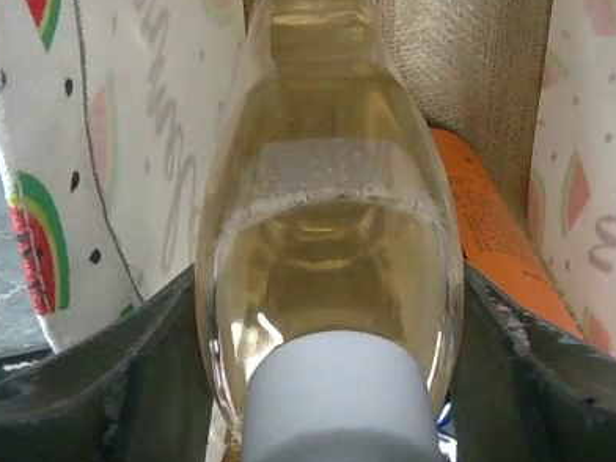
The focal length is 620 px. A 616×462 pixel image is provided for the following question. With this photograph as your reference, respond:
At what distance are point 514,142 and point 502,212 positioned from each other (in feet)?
0.218

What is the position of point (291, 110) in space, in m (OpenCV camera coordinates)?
(-0.003, -0.024, 0.119)

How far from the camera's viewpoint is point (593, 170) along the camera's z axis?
20.1 centimetres

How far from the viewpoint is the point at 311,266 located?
100 mm

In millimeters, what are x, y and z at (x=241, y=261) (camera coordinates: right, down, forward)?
(-11, 5, 102)

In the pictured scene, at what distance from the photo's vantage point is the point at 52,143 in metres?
0.106

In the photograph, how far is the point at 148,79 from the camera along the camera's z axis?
14.6 centimetres

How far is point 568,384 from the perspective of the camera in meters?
0.074

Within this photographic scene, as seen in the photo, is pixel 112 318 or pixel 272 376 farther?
pixel 112 318

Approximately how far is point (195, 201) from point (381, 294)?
0.319 feet

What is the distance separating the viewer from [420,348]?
100mm

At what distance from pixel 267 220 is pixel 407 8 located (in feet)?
0.481

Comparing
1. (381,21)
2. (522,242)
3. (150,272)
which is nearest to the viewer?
(150,272)

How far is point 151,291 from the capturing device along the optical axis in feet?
0.510

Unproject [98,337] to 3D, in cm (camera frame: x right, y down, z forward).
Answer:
(-3.3, 1.7, 10.0)

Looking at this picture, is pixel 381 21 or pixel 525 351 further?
pixel 381 21

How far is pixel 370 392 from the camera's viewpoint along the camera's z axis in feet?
0.273

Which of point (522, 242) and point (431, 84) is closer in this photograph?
point (522, 242)

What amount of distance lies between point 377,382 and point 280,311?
21 mm

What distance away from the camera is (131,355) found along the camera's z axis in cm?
9.1

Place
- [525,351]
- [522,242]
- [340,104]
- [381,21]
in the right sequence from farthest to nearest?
[381,21]
[522,242]
[340,104]
[525,351]

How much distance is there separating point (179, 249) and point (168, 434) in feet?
0.314

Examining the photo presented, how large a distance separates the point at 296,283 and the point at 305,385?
19 millimetres
